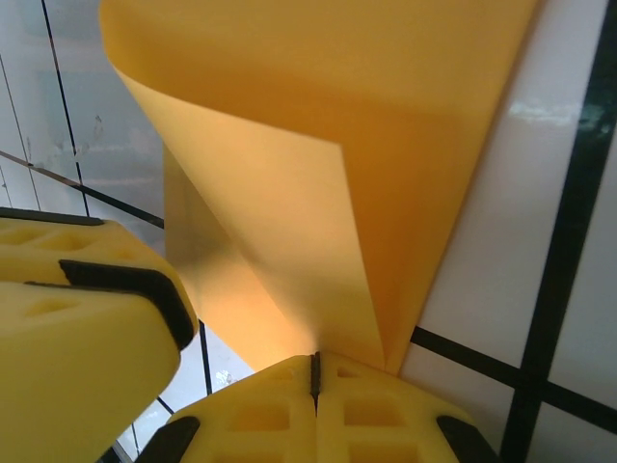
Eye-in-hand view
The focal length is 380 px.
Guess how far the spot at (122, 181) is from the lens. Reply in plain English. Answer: I'd estimate 15.0 centimetres.
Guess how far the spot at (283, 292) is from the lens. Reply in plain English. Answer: I'd estimate 9.5 centimetres.
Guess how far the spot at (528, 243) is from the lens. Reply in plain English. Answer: I'd estimate 5.5 centimetres.
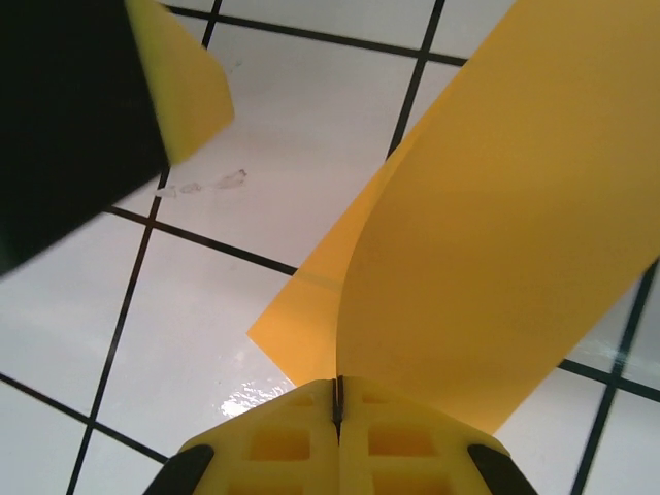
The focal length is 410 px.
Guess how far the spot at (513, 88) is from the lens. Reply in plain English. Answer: I'd estimate 15.3 centimetres.
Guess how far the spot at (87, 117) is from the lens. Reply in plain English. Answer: I'd estimate 7.2 centimetres.
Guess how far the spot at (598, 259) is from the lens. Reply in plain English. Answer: I'd estimate 14.4 centimetres.
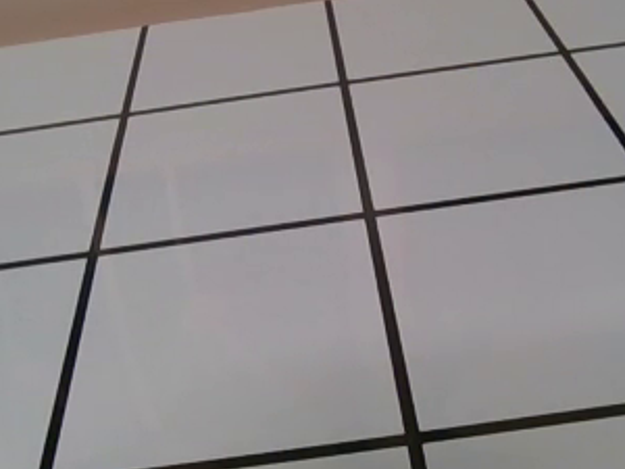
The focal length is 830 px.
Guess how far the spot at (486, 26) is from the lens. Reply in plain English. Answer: I'd estimate 40.5 centimetres.
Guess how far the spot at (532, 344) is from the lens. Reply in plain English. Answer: I'd estimate 23.7 centimetres.
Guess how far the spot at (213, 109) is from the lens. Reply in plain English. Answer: I'd estimate 37.1 centimetres.
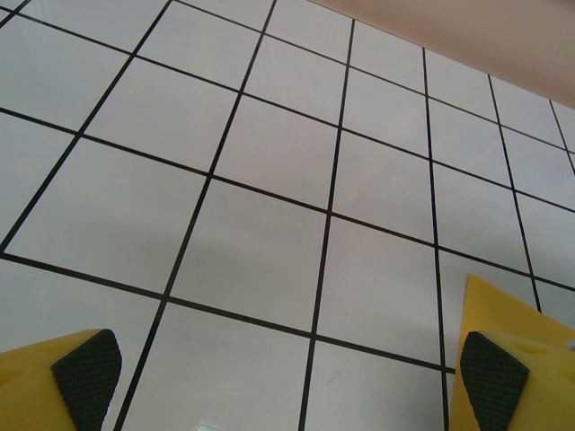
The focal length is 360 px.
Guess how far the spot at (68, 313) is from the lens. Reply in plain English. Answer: I'd estimate 20.3 centimetres.
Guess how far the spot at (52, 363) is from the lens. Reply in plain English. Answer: I'd estimate 7.2 centimetres.
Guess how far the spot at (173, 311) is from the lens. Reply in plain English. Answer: I'd estimate 22.0 centimetres.
